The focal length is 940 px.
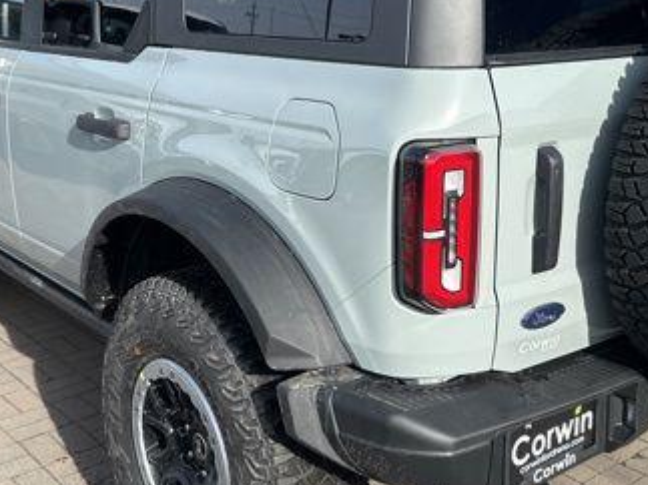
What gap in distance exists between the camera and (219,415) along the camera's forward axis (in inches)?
93.1

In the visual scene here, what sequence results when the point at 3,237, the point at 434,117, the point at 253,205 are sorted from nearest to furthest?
the point at 434,117 < the point at 253,205 < the point at 3,237

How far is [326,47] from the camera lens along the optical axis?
7.11ft

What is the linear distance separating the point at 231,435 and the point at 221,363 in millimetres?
177

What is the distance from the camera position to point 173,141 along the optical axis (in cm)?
257

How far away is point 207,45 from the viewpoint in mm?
2540

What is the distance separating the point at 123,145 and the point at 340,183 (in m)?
0.98

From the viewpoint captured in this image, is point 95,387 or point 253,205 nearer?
point 253,205

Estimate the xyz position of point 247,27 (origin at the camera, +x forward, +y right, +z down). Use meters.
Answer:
(2.43, -0.20, -0.56)

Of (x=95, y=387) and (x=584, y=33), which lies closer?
(x=584, y=33)

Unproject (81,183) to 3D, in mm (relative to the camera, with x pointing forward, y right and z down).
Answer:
(3048, -777, -192)

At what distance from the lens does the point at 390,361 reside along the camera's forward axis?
6.82 ft

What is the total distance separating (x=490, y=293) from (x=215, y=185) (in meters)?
0.79

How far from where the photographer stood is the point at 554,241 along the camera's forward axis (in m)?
2.13

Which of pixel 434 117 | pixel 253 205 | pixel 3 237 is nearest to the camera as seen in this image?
pixel 434 117

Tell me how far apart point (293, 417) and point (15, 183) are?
6.10ft

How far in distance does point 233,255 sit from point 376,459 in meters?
0.58

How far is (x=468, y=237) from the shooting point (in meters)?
2.00

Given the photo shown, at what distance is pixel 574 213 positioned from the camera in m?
2.19

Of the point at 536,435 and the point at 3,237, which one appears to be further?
the point at 3,237

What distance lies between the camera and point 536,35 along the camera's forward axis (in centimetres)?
209

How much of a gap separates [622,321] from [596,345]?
0.20m

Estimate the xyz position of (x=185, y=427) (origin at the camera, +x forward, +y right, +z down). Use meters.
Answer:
(2.66, -0.38, 0.52)
